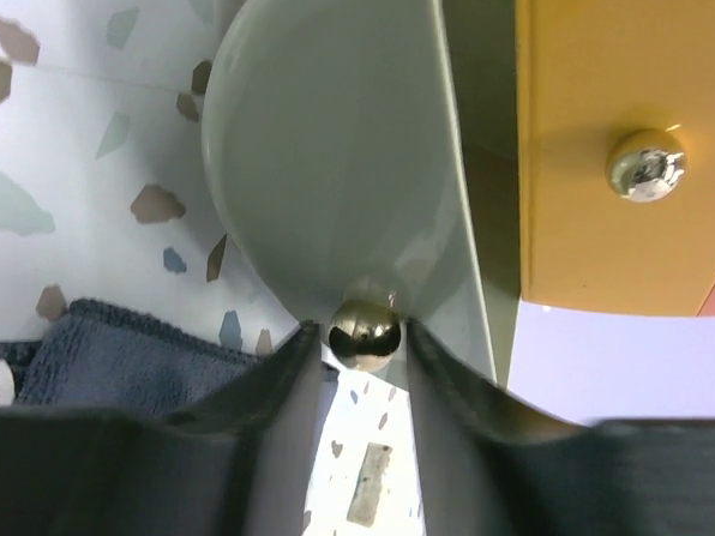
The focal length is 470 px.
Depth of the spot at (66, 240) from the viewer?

It's roughly 4.7 inches from the lens.

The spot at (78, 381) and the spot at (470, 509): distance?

Best guess: 4.0 inches.

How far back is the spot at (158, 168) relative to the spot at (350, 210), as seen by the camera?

I'd say 0.9 inches.

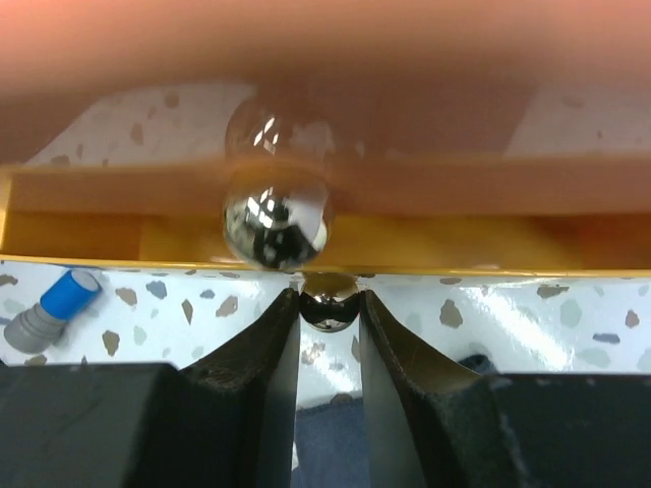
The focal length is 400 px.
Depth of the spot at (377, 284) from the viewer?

It's roughly 11.2 inches from the lens.

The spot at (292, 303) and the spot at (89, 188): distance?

Best guess: 2.5 inches.

